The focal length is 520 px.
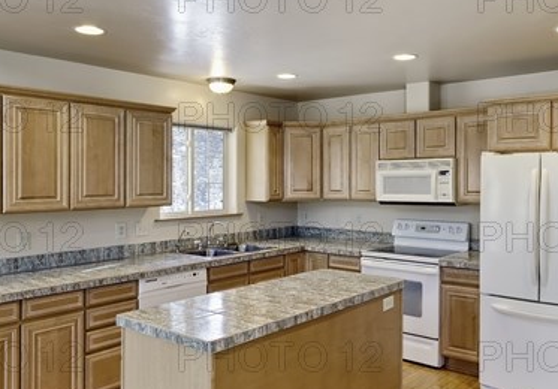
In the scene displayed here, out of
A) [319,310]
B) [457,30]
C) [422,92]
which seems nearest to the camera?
[319,310]

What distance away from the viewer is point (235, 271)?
4.46m

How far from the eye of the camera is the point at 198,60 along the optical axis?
153 inches

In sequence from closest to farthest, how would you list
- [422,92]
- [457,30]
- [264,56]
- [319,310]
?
[319,310], [457,30], [264,56], [422,92]

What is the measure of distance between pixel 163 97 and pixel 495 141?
110 inches

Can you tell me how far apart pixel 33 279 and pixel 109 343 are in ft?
2.14

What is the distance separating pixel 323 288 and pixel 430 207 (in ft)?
7.33

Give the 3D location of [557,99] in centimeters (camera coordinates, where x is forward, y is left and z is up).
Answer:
(335, -190, 65)

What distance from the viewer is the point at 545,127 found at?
134 inches

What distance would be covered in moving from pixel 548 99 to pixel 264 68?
6.96 feet

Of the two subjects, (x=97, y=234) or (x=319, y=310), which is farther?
(x=97, y=234)

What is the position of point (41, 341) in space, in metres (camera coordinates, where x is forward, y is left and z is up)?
(3.31, 1.43, -0.89)

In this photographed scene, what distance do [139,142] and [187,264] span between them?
1.00 m

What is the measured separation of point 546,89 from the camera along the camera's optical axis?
13.3 feet

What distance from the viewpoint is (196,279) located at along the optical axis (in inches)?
163

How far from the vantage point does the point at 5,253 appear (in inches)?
145

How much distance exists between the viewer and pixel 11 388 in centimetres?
320

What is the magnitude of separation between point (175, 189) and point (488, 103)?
281cm

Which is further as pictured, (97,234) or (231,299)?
(97,234)

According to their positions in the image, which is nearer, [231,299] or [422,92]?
[231,299]

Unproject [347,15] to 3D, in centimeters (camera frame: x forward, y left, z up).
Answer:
(273, -37, 97)

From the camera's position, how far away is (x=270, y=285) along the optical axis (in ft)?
9.94

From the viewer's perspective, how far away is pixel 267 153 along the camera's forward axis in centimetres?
523
